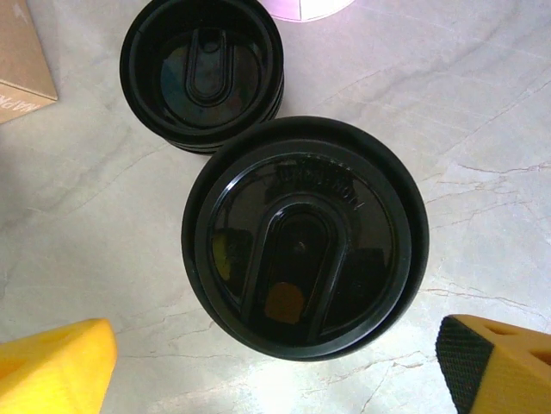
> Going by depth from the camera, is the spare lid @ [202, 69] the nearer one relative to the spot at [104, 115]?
yes
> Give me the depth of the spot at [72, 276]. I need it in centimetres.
Approximately 25.3 centimetres.
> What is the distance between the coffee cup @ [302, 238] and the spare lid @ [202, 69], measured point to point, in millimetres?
roughly 134 millimetres
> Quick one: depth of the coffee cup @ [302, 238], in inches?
I'd say 4.5 inches.
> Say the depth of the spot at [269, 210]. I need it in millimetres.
The depth is 112 millimetres.
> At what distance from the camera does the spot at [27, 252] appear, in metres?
Roughly 0.256 metres from the viewpoint.
